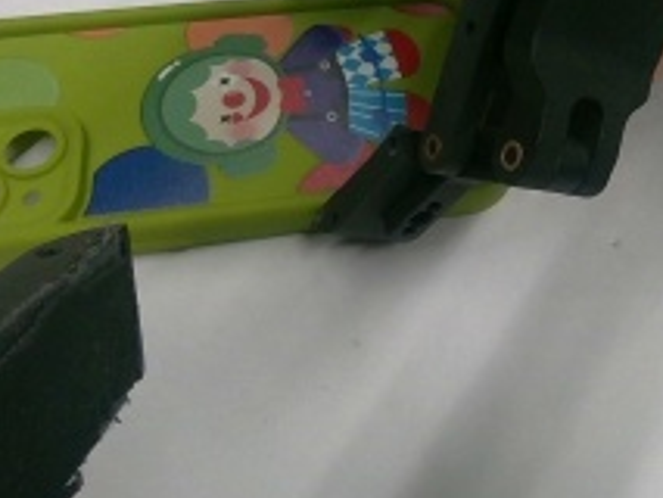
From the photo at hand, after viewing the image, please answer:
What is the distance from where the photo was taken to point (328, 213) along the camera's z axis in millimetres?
160

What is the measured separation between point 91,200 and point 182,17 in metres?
0.063

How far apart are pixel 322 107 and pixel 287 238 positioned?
0.119 feet

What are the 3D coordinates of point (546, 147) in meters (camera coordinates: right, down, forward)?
(0.037, -0.017, 0.112)

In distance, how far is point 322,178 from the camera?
16.9 cm

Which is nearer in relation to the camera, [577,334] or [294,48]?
[577,334]

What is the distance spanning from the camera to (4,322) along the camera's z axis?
0.222 ft

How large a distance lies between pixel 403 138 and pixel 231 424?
7.3cm

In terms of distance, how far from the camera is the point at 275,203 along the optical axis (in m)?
0.166

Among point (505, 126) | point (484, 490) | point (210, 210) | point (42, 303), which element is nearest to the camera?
point (42, 303)

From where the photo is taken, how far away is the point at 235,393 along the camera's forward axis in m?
0.156

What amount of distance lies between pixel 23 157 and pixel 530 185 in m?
0.132

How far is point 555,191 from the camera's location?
0.120 m

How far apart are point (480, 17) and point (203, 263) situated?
0.091 meters

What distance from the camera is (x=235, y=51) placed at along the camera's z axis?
0.624 ft

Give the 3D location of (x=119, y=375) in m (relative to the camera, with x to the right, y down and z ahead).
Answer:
(-0.026, 0.015, 0.087)

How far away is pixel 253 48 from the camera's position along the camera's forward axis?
7.49 inches

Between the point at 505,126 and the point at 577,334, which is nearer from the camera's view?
the point at 505,126

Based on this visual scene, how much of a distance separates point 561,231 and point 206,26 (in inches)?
4.55

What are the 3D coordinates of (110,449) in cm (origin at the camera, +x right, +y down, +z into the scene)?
(-4.6, 4.2, 15.2)

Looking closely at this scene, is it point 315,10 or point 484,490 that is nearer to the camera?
point 484,490

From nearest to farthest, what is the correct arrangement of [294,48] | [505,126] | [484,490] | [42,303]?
1. [42,303]
2. [505,126]
3. [484,490]
4. [294,48]

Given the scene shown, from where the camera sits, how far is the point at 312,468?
0.148m
